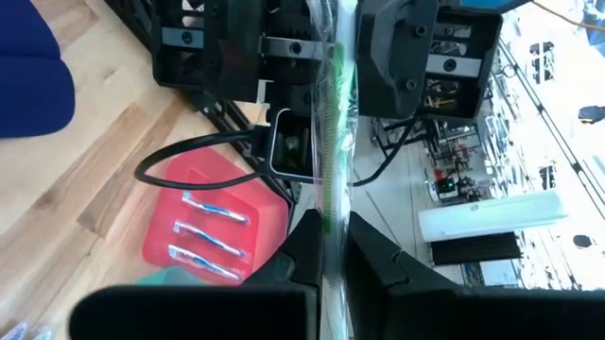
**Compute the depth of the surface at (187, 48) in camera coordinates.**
About 7.1 inches.

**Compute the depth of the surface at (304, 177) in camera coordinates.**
About 8.0 inches.

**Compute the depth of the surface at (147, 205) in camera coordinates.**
About 17.3 inches.

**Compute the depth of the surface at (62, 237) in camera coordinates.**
About 13.5 inches.

